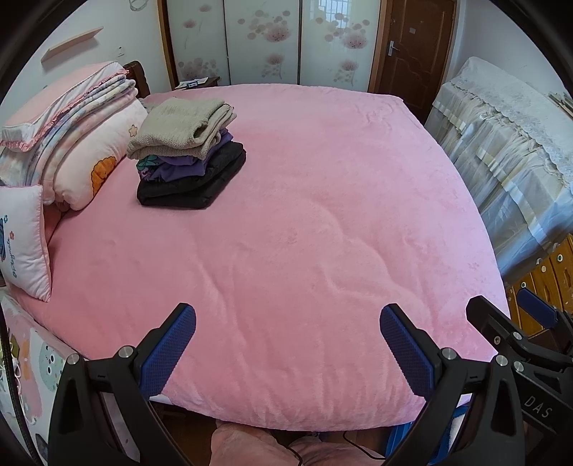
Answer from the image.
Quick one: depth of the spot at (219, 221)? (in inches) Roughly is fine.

21 inches.

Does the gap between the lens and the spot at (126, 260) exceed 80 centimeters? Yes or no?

No.

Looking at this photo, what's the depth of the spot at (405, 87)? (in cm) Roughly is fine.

193 centimeters.

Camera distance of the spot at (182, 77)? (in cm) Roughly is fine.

163 centimeters.

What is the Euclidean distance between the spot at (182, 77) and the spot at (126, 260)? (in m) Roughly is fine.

2.23 meters.

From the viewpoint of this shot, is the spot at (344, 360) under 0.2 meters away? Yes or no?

No.

